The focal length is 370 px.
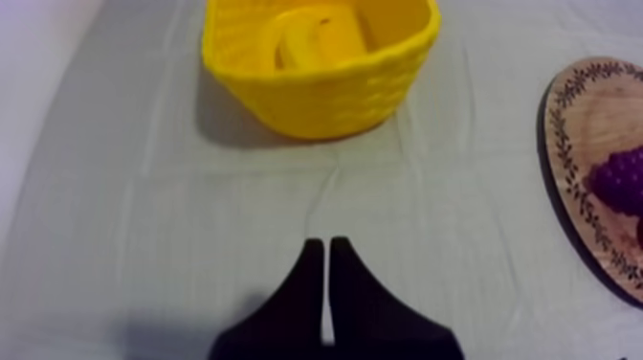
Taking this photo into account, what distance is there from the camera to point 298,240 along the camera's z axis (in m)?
0.316

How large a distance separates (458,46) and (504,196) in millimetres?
198

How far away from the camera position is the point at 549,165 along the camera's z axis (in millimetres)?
308

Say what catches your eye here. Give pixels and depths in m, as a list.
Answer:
- banana [316,38]: 0.397 m

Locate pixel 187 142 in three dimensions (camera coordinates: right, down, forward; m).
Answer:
(-0.143, -0.043, 0.377)

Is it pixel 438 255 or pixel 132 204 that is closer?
pixel 438 255

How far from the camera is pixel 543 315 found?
25.7cm

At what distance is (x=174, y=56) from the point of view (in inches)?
17.30

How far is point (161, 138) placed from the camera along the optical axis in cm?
38.3

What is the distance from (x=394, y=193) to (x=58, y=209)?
38.0 centimetres

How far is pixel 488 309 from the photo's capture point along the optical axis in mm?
268

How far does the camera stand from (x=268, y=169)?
1.151 ft

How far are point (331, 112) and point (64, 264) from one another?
326 millimetres

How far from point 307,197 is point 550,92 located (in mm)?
288

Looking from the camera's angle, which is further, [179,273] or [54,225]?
[54,225]

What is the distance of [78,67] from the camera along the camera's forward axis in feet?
1.524

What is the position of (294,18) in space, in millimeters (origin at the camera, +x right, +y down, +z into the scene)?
(-33, -199, 417)

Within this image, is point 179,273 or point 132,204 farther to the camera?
point 132,204
